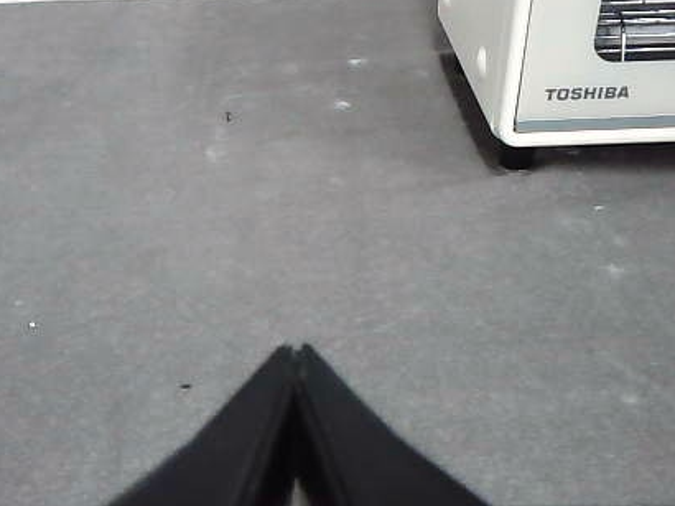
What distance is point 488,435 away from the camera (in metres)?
0.27

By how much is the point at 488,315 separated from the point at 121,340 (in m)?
0.16

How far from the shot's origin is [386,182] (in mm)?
416

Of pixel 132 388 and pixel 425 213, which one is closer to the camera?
pixel 132 388

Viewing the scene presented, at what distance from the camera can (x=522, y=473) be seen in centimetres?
25.9

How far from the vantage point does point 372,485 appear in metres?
0.09

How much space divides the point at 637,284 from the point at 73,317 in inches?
9.80

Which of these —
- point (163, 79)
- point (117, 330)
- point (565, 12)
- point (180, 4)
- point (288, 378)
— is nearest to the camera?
point (288, 378)

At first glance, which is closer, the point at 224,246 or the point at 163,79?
the point at 224,246

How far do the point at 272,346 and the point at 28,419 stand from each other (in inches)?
3.80

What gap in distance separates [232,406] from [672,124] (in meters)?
0.35

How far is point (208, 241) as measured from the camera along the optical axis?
371mm

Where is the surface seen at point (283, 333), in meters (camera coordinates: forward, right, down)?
(0.315, -0.023, 0.034)

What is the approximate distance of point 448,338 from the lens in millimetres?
313

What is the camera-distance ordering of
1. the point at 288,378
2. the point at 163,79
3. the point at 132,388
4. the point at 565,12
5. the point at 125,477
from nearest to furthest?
the point at 288,378 → the point at 125,477 → the point at 132,388 → the point at 565,12 → the point at 163,79

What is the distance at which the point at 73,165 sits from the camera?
0.43m

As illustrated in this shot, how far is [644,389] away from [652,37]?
180 mm

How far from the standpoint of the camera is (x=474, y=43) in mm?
445

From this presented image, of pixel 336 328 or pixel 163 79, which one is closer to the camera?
pixel 336 328

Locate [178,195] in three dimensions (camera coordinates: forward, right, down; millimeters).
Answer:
(407, -88, -32)

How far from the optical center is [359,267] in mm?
352

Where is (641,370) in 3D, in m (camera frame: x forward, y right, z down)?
(0.298, 0.116, 0.045)

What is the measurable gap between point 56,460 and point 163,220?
15.4 centimetres
